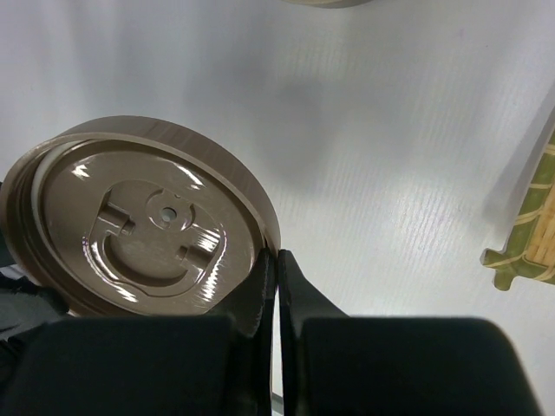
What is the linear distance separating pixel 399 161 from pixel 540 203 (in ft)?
0.23

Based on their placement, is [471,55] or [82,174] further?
[471,55]

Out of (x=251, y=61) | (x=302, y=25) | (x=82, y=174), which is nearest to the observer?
(x=82, y=174)

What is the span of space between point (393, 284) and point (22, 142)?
382 millimetres

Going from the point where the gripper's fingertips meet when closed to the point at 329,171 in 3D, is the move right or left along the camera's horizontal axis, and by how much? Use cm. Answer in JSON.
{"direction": "right", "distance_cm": 3.3}

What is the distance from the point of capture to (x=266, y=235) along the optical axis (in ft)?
0.44

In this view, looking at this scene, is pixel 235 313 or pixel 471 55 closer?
pixel 235 313

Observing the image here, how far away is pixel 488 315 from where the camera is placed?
0.21 metres

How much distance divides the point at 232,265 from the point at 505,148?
148 mm

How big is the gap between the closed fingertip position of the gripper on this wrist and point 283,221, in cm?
10.0

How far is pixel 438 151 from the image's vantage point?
18.5cm

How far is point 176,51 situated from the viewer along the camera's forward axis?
9.03 inches

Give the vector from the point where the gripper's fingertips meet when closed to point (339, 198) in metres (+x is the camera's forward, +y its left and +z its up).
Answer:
(0.073, -0.040, 0.028)

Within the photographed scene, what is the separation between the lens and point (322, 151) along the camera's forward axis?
0.21 meters

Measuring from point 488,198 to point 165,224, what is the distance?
168 millimetres

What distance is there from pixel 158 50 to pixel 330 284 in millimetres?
208

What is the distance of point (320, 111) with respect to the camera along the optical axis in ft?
0.67

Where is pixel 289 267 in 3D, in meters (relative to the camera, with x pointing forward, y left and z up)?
(0.118, -0.003, -0.019)

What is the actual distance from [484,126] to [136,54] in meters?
0.23

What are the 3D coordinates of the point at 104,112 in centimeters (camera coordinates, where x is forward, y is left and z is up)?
(28.1, 14.7, 8.3)

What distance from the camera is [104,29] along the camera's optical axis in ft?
0.81

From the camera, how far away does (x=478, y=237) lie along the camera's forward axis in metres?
0.19

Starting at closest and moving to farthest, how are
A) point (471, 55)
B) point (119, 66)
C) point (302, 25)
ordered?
point (471, 55) → point (302, 25) → point (119, 66)

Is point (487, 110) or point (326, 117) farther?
point (326, 117)

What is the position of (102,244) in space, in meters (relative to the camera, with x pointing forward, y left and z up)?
(0.153, 0.081, -0.015)

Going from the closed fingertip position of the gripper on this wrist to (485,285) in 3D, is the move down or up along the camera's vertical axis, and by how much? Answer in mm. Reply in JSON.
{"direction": "down", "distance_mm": 25}

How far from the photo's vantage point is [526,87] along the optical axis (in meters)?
0.16
